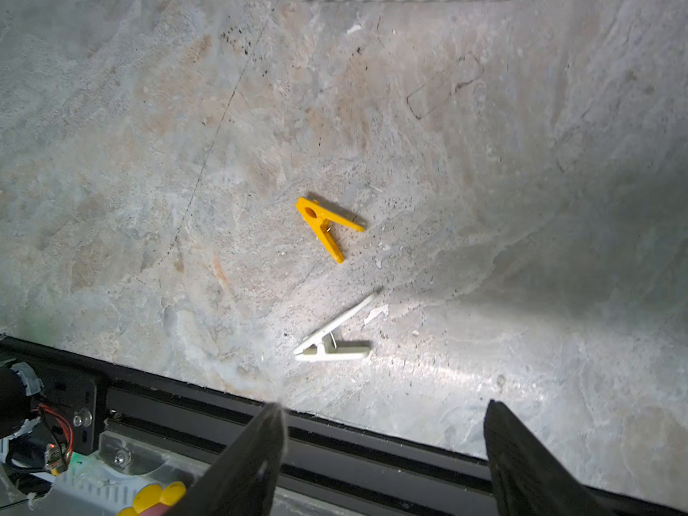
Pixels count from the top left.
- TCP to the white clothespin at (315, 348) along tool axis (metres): 0.110
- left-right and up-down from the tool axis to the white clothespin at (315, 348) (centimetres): left by 5.0 and down by 7.7
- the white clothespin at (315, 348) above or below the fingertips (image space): above
